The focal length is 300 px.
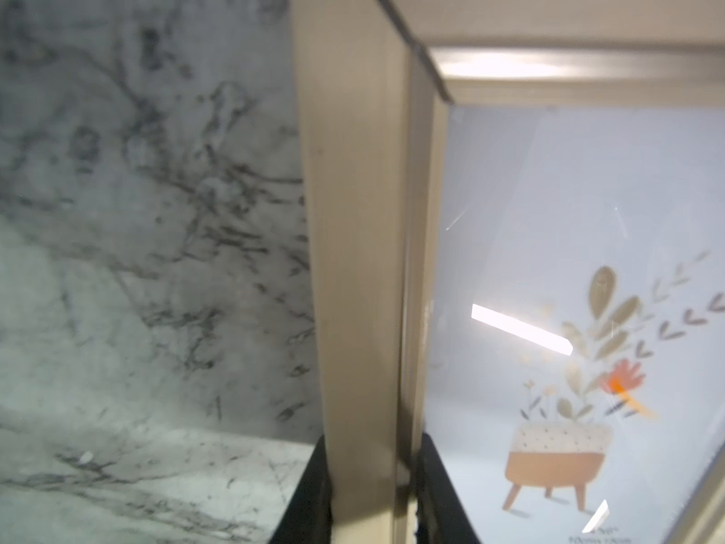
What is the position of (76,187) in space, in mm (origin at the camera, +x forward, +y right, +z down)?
(65, -61, -17)

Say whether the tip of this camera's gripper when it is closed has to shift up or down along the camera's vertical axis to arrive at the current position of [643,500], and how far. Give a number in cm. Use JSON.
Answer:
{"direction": "down", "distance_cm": 2.9}

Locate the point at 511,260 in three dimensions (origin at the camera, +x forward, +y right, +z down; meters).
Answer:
(0.073, 0.036, -0.002)

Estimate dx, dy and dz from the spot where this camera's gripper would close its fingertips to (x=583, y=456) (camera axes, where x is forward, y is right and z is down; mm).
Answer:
(7, 74, 7)

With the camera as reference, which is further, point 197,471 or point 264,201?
point 197,471

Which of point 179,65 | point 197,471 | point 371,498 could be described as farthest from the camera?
point 197,471

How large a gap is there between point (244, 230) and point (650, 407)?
0.129 m

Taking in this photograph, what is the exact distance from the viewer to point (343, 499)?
79 mm

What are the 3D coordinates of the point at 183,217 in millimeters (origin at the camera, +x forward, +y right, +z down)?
(69, -40, -11)

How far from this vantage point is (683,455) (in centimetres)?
10.4

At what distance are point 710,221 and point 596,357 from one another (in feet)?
0.131

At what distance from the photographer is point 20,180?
2.51 inches

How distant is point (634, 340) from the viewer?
8.5cm

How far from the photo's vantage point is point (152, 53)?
5.7 centimetres

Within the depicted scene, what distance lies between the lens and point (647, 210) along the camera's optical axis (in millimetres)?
70

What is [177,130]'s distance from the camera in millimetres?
62

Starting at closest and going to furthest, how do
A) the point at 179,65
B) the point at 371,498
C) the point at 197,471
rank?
the point at 179,65 → the point at 371,498 → the point at 197,471

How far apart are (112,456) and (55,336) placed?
4.3 cm

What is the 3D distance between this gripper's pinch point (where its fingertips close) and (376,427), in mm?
28

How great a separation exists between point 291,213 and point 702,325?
11.3 centimetres

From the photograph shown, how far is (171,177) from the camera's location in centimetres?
6.5

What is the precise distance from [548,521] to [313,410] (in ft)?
0.332

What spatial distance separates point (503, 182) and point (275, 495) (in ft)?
0.391

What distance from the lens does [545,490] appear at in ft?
0.351

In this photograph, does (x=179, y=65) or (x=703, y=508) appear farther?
(x=703, y=508)

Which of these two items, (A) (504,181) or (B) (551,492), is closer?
(A) (504,181)

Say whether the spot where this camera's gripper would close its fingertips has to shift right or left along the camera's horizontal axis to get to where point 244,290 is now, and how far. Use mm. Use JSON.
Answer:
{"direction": "left", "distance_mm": 30}
